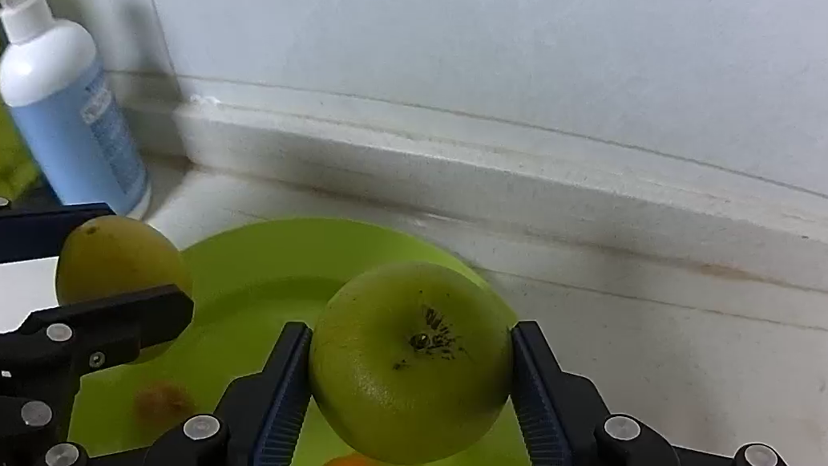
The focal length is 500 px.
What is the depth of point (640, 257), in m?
0.259
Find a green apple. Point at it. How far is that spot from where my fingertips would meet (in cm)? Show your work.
Where the fingertips would meet: pixel (413, 335), depth ≈ 12.9 cm
Green apple: pixel (409, 351), depth ≈ 9.6 cm
Forward = object depth − fingertip depth = 9.6 − 12.9 = -3.3 cm
Right of the fingertips ≈ -0.1 cm
Down from the fingertips ≈ -0.6 cm
Straight-line distance = √(forward² + right² + down²) = √((-3.3)² + (-0.1)² + (-0.6)²) = 3.4 cm
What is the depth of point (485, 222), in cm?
27.6
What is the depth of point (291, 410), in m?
0.090
